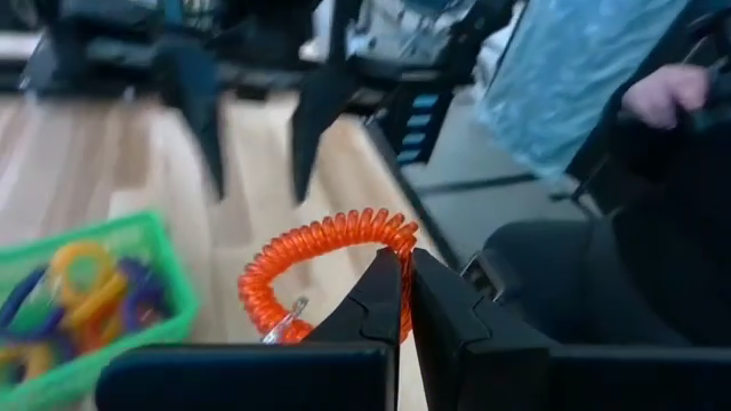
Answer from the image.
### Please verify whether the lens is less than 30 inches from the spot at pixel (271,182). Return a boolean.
true

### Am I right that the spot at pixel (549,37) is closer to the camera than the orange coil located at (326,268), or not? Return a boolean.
false

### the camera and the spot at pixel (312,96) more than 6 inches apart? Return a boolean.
true

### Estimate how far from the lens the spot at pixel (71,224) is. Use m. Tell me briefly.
Measured from the camera, the spot at pixel (71,224) is 0.348 metres away.

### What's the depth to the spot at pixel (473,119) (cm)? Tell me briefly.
The range from the camera to the spot at pixel (473,119) is 253.6 centimetres.

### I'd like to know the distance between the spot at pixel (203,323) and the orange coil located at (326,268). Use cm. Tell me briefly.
The spot at pixel (203,323) and the orange coil located at (326,268) are 11.7 centimetres apart.

